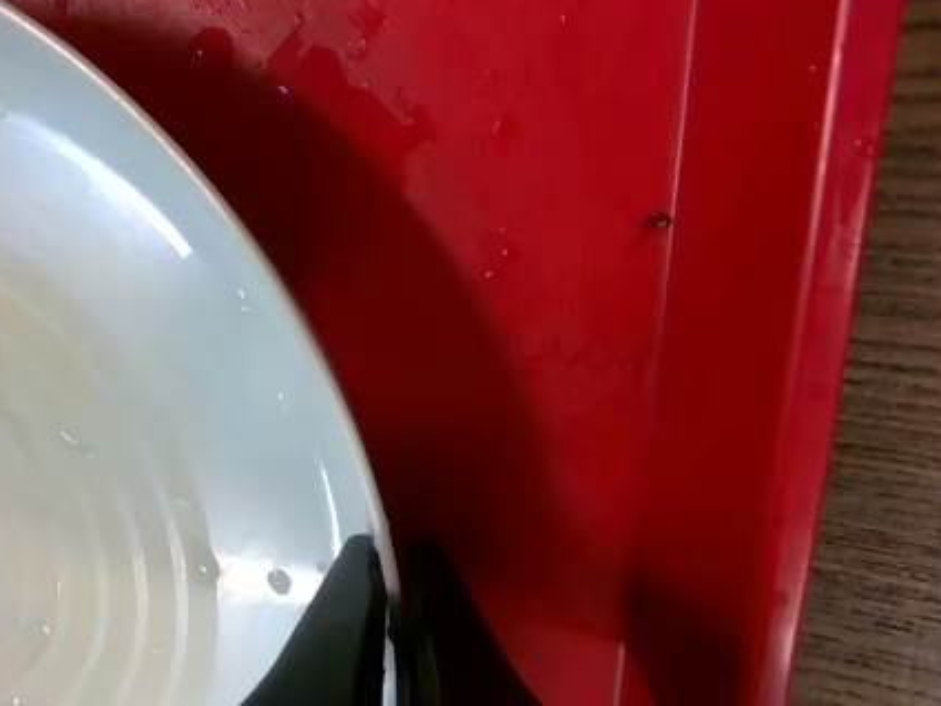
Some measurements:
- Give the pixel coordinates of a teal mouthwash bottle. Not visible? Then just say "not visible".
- not visible
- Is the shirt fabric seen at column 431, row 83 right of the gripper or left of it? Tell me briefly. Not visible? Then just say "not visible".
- not visible
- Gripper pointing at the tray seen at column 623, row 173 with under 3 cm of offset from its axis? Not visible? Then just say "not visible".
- No
